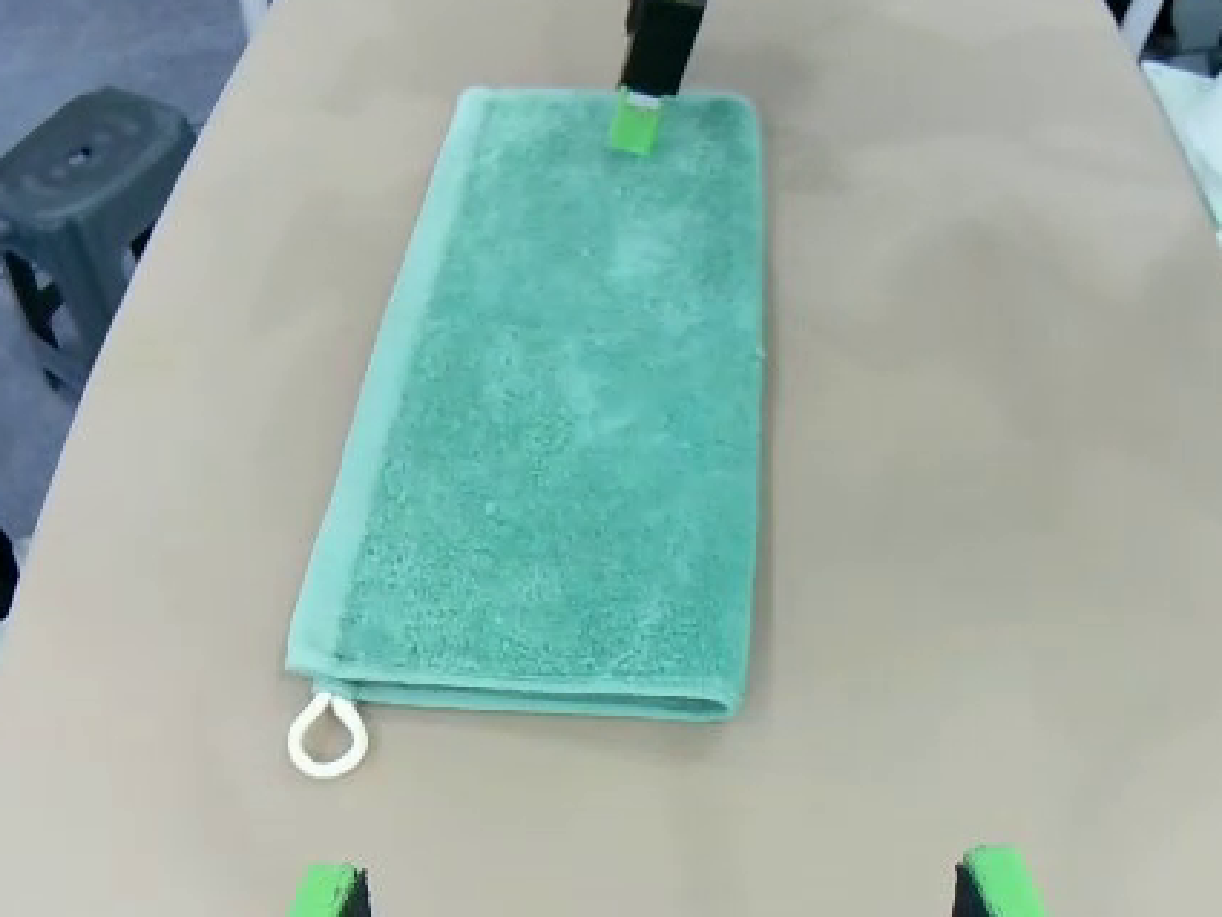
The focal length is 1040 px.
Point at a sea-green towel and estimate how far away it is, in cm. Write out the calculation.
Pixel: (567, 403)
Opposite edges: (364, 385), (763, 414)
Span in the image = sqrt((763 - 364)**2 + (414 - 385)**2) = 400 px
Actual span ~ 17.3 cm
Distance = focal length * actual span / span in the image = 1040 * 17.3 / 400 = 45.0 cm
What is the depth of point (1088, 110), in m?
0.577
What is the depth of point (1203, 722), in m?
0.390
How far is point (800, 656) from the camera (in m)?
0.394
